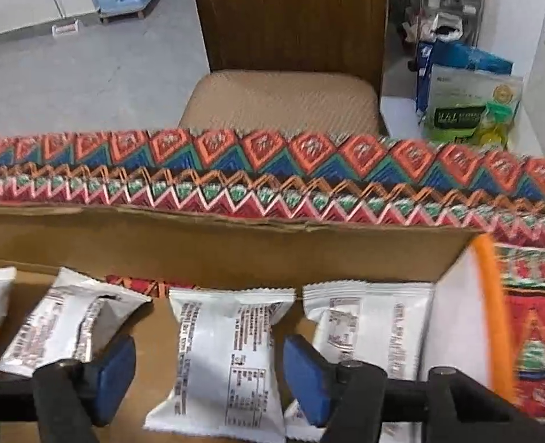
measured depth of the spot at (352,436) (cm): 6.7
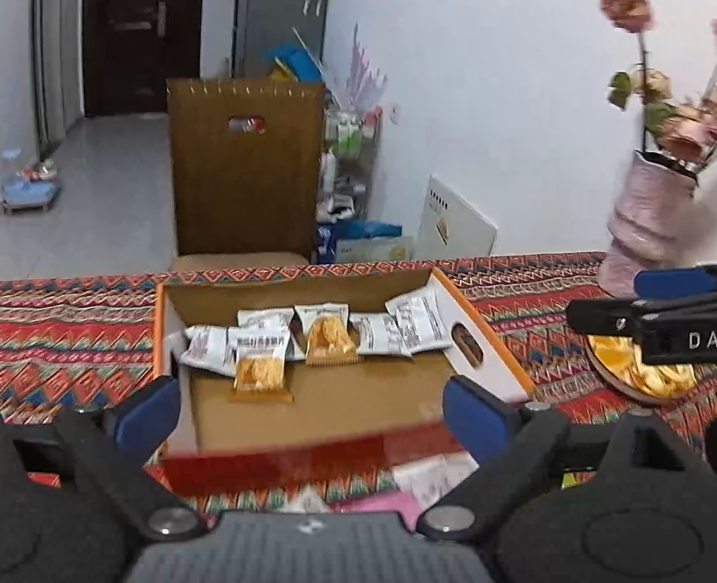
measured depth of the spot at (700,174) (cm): 65.0
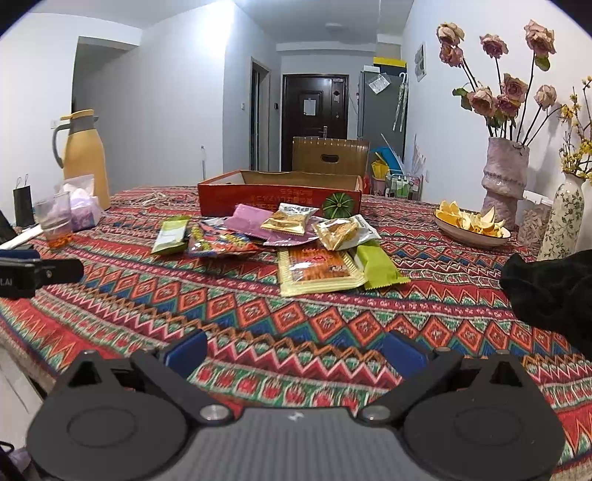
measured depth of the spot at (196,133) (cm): 271.8
